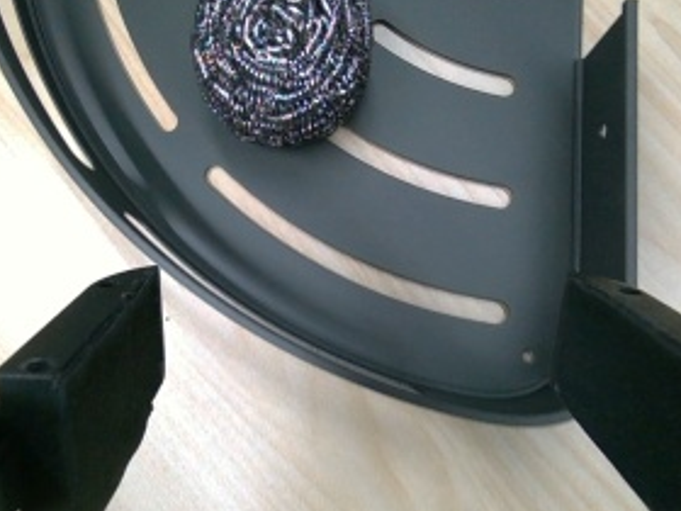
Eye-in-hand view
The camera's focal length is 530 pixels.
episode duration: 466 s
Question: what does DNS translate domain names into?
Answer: IP addresses

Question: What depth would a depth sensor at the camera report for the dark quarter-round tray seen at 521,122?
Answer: The distance from the camera to the dark quarter-round tray seen at 521,122 comes out to 19.3 cm.

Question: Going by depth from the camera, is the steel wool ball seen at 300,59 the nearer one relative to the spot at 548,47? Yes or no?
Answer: yes

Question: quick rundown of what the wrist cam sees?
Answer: A dark grey corner shelf with long cut-out slots sits on a light wood-grain surface. A shiny, coiled metal scourer rests on it near the top of the view. Two black gripper fingers come in from the lower left and lower right.

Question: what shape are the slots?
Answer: long, curved, with rounded ends

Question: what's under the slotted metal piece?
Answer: a light wood-grain surface

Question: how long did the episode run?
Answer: The episode ran for 466 s.

